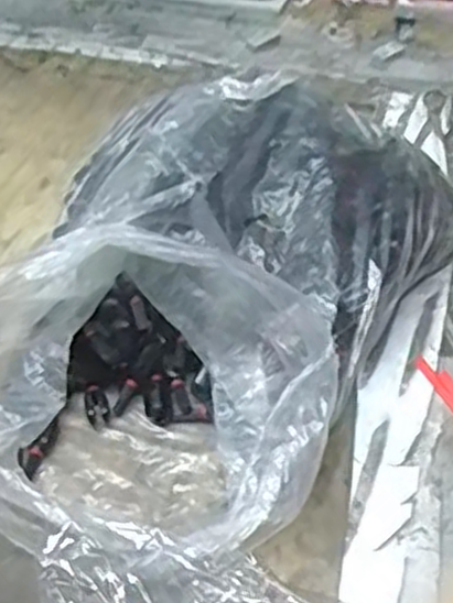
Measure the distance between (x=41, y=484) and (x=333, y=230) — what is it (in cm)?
20.8

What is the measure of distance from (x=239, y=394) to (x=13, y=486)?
12.6cm

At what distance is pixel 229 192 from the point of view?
469mm

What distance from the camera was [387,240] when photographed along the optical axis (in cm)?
48.8

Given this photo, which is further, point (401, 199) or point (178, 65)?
point (178, 65)

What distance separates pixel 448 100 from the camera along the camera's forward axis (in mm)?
698

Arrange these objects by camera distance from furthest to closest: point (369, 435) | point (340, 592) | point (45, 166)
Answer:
point (45, 166) → point (369, 435) → point (340, 592)

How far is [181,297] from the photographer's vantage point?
18.32 inches

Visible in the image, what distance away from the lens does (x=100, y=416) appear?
460mm

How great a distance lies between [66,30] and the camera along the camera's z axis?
77.0cm

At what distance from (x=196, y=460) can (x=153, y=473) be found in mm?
24

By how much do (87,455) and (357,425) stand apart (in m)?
0.147

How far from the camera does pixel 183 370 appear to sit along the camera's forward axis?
1.542ft

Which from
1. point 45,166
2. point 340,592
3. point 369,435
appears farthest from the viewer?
point 45,166

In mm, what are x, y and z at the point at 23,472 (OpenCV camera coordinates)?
(-103, 87, 423)

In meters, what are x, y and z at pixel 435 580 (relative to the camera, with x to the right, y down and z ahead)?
(0.100, 0.133, 0.400)

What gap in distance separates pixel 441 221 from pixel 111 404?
0.725ft

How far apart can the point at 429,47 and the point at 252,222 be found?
13.88 inches

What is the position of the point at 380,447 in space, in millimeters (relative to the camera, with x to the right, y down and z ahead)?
(82, 78, 455)

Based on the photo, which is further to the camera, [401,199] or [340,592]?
[401,199]

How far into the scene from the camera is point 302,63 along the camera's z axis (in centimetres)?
74.0

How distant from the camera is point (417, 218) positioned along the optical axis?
50.5 cm

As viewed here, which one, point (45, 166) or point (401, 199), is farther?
point (45, 166)
